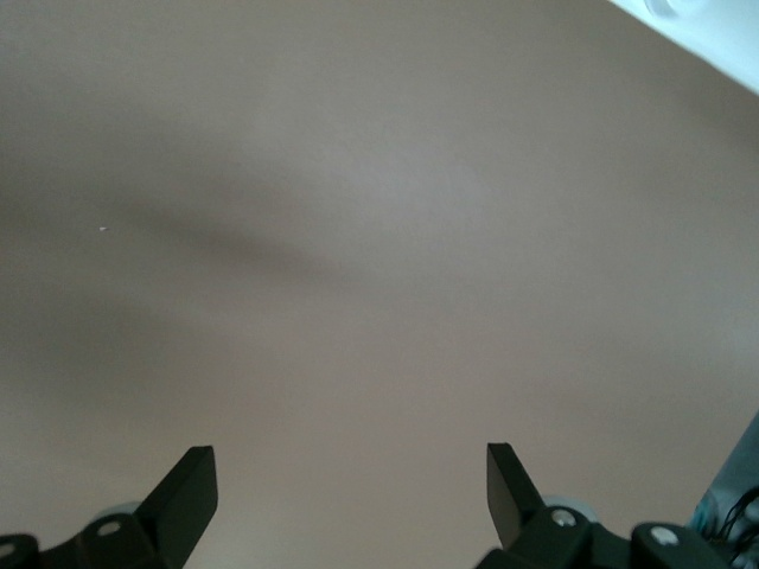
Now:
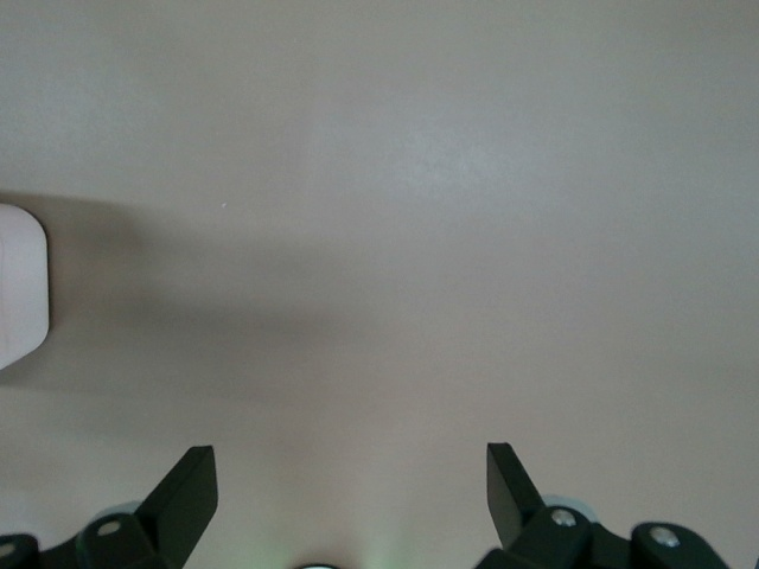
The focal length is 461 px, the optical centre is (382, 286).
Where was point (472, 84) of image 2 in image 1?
[433, 177]
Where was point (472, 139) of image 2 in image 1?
[417, 235]
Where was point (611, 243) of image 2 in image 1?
[529, 378]
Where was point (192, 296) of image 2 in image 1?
[33, 327]
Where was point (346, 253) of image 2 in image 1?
[242, 322]
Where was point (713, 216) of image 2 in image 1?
[630, 374]
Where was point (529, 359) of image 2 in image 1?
[415, 475]
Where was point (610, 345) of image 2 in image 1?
hidden
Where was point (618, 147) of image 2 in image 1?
[563, 285]
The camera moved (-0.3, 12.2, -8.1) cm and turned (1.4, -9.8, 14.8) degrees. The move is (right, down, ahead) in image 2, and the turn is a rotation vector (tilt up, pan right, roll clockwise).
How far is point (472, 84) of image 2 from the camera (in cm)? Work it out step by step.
In image 1: (433, 177)
Lens distortion: small
With the camera's turn undone = (433, 177) rotated by (-1.4, 9.8, -14.8) degrees = (484, 166)
Parallax in y = 166 - 84 = 82 px
Pixels from centre = 166 - 286 = -120 px
Depth = (focal length · move down - pixels from centre · move ahead) / parallax = (461 · 12.2 - (-120) · (-8.1)) / 82 = (5624.2 - 972) / 82 = 4652.2 / 82 = 56.7 cm
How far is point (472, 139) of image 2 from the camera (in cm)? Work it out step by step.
In image 1: (417, 235)
Lens distortion: small
With the camera's turn undone = (417, 235) rotated by (-1.4, 9.8, -14.8) degrees = (484, 227)
Parallax in y = 227 - 139 = 88 px
Pixels from centre = 227 - 286 = -59 px
Depth = (focal length · move down - pixels from centre · move ahead) / parallax = (461 · 12.2 - (-59) · (-8.1)) / 88 = (5624.2 - 477.9) / 88 = 5146.3 / 88 = 58.5 cm
